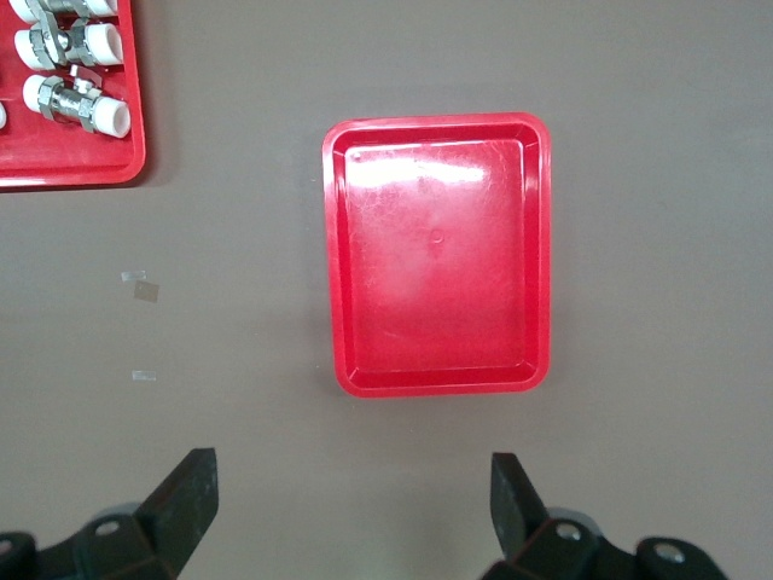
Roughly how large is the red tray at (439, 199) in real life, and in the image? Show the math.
True size ≈ 32.9 cm
Edges: (435, 118), (446, 393)
Size in pixels = √((446 − 435)² + (393 − 118)²) = 275 px
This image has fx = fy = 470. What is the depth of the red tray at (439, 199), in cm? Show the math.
Distance = focal length × true size / size in pixels = 470 × 32.9 / 275 = 56.2 cm
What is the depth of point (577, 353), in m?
0.603
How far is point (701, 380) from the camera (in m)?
0.606
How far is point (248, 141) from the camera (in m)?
0.568
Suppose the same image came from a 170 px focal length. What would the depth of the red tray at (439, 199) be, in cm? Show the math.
Distance = focal length × true size / size in pixels = 170 × 32.9 / 275 = 20.3 cm
